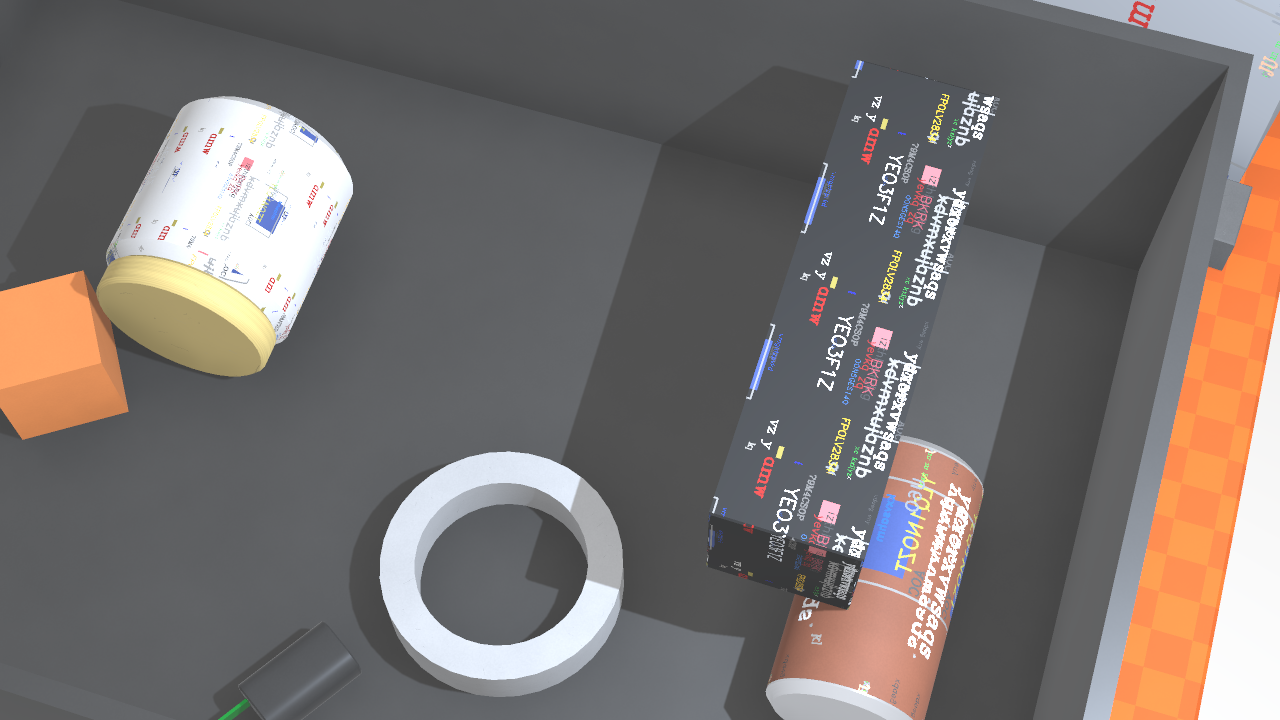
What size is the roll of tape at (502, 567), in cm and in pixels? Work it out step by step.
Physical size ≈ 10.9 cm
Edges: (502, 452), (502, 696)
Size in the image = 696 - 452 = 244 px
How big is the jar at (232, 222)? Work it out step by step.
Physical size ≈ 12.8 cm
Edges: (165, 357), (287, 113)
Size in the image = √((287 - 165)² + (357 - 113)²) = 273 px
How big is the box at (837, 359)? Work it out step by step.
Physical size ≈ 21.9 cm
Edges: (771, 586), (921, 77)
Size in the image = √((921 - 771)² + (586 - 77)²) = 531 px
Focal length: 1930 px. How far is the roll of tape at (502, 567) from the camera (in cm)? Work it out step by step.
Depth = focal length · physical size / size in the image = 1930 · 10.9 / 244 = 86.2 cm
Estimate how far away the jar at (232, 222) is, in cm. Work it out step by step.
Depth = focal length · physical size / size in the image = 1930 · 12.8 / 273 = 90.5 cm
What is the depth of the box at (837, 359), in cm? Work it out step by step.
Depth = focal length · physical size / size in the image = 1930 · 21.9 / 531 = 79.6 cm
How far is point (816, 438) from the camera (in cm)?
73.9
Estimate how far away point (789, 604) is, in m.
0.857
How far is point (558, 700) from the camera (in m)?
0.838
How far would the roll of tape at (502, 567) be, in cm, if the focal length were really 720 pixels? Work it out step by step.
Depth = focal length · physical size / size in the image = 720 · 10.9 / 244 = 32.2 cm
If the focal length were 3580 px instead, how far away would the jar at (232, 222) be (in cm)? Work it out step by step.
Depth = focal length · physical size / size in the image = 3580 · 12.8 / 273 = 167.9 cm
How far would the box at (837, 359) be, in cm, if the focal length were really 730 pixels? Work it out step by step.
Depth = focal length · physical size / size in the image = 730 · 21.9 / 531 = 30.1 cm
